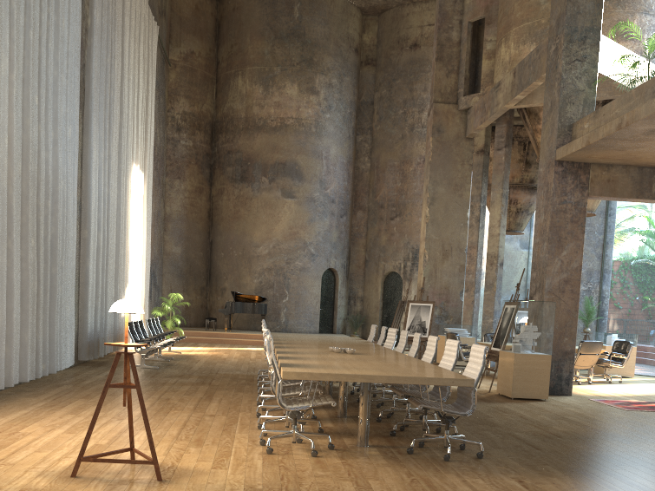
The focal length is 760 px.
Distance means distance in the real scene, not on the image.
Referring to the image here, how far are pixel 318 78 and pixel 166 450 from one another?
21430mm

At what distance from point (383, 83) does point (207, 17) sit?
6.33 m

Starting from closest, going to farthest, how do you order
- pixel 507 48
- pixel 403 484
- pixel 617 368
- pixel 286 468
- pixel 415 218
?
1. pixel 403 484
2. pixel 286 468
3. pixel 617 368
4. pixel 507 48
5. pixel 415 218

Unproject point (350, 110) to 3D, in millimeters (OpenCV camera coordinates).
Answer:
(776, -4561, 27505)

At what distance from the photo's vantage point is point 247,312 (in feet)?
79.2

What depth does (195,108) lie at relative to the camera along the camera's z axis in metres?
26.8

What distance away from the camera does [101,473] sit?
540cm

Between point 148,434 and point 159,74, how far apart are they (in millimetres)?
20007

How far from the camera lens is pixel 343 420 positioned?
8605 millimetres

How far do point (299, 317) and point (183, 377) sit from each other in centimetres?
1341

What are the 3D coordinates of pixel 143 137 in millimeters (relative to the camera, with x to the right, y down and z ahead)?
(-4652, -2674, 20027)

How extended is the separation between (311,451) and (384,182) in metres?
21.4

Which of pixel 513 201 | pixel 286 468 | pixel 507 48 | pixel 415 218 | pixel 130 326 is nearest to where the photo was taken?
pixel 286 468

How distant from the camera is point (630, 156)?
12.3 metres

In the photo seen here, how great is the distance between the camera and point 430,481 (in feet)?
18.6

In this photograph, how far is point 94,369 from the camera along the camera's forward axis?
13036 millimetres

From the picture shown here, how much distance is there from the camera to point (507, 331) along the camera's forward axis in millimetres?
49485

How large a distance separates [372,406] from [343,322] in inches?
683

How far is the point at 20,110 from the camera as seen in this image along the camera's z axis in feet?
33.1

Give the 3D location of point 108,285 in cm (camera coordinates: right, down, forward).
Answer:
(-443, 81, 1545)

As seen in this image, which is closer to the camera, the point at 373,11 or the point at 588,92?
the point at 588,92

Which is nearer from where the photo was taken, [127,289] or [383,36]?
[127,289]

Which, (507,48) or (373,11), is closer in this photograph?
(507,48)
